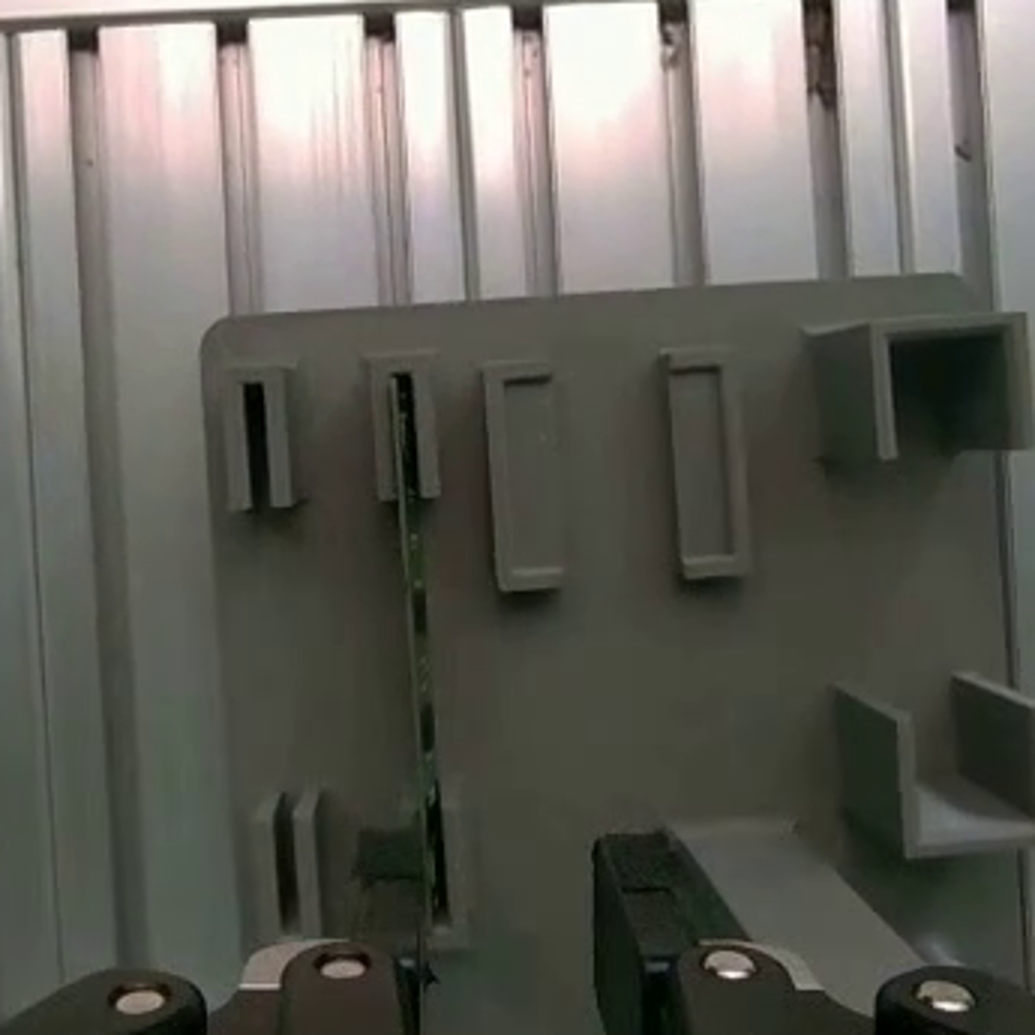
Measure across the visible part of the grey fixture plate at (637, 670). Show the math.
Real size ≈ 20.7 cm
Edges: (229, 730), (1007, 679)
Size in the image = √((1007 − 229)² + (730 − 679)²) = 780 px
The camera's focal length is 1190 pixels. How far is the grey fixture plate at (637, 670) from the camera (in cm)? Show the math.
Distance = focal length × real size ÷ size in the image = 1190 × 20.7 ÷ 780 = 31.6 cm
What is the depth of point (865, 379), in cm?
28.1
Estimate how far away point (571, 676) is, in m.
0.31
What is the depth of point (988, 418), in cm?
28.9
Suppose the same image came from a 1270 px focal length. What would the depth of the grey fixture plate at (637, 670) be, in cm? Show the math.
Distance = focal length × real size ÷ size in the image = 1270 × 20.7 ÷ 780 = 33.7 cm
